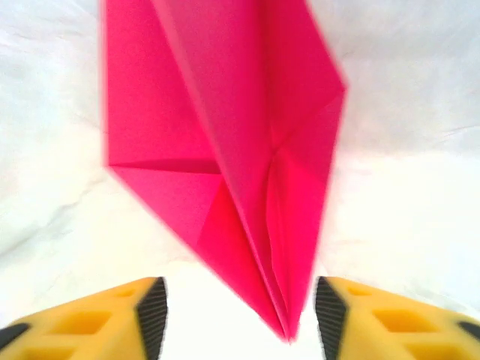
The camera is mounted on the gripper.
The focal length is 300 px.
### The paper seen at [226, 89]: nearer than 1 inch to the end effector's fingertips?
no

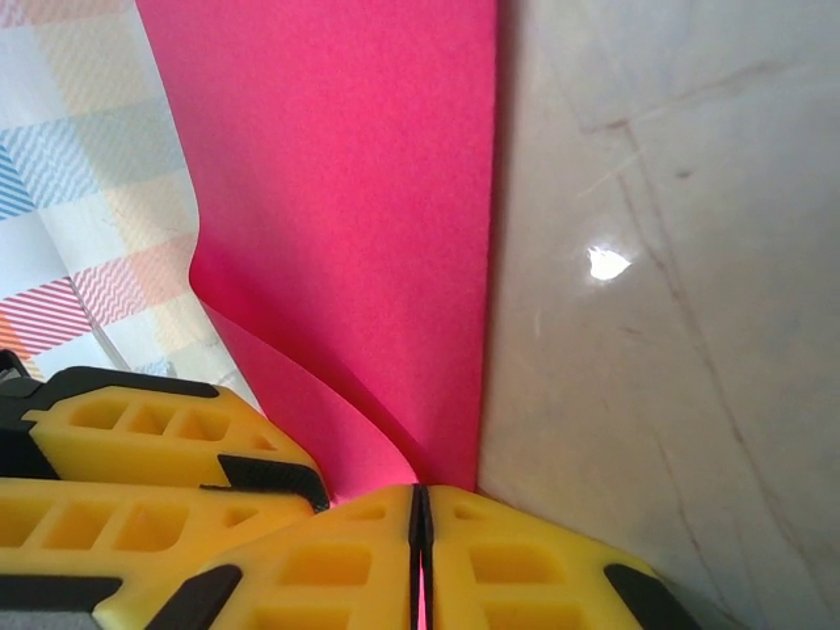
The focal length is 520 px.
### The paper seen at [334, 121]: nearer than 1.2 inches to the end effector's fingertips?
no

